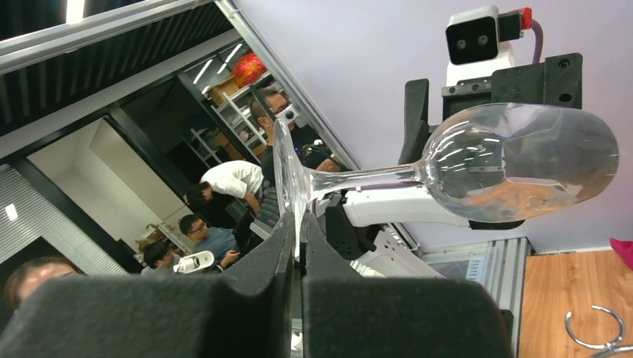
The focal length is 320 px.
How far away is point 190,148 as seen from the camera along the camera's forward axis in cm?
435.5

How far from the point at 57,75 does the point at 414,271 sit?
3534 mm

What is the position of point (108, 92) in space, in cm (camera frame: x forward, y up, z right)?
(366.1, 96.9, -235.6)

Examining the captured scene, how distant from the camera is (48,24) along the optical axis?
2.259 metres

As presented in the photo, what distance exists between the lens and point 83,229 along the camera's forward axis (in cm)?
332.0

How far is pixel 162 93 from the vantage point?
4.161m

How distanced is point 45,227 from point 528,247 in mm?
3940

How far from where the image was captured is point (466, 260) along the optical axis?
0.832 meters

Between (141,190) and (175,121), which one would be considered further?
(175,121)

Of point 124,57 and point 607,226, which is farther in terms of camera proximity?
point 124,57

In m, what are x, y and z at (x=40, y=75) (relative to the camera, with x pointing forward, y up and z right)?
(2.688, 0.857, -2.306)

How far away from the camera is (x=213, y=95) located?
4166 mm

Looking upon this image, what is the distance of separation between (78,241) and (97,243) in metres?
0.174

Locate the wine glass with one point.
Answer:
(515, 160)

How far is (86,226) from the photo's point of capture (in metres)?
3.330

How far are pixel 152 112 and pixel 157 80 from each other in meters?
0.408

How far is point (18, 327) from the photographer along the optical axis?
0.100 feet

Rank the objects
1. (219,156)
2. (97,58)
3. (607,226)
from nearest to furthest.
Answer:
(607,226) → (97,58) → (219,156)
